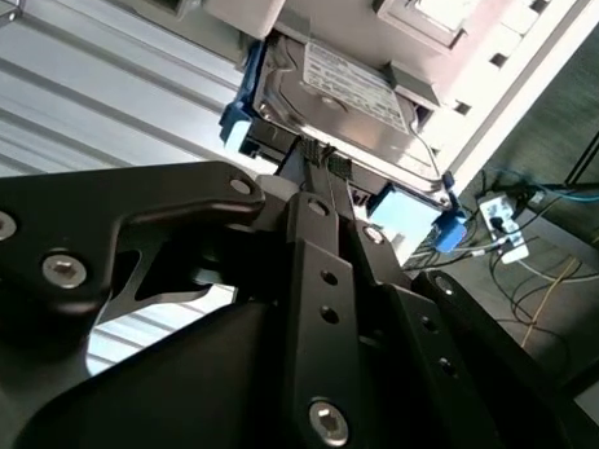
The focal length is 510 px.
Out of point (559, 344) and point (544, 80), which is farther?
point (559, 344)

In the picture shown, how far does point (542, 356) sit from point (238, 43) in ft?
5.483

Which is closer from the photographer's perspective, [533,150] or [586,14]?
[586,14]

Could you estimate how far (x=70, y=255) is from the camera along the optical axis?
7.4 centimetres

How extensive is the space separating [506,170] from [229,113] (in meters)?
1.258

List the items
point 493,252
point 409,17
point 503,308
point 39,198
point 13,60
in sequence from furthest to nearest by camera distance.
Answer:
point 503,308, point 493,252, point 13,60, point 409,17, point 39,198

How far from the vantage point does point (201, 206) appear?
0.103 metres

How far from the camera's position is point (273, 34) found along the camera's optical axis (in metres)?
0.295

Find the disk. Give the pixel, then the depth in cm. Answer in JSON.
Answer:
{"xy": [346, 93], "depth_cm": 26.4}

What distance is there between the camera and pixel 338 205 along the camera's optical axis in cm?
14.1

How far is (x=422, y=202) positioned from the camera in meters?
0.225

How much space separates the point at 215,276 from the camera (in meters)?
0.111

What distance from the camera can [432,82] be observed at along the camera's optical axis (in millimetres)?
348

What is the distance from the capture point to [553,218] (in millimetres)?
1357

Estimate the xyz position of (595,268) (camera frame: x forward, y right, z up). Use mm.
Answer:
(1400, 800, -118)

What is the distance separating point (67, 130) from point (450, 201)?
291 mm

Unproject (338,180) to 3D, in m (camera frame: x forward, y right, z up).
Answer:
(0.153, 0.012, 0.013)

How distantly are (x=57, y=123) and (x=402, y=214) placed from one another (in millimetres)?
282
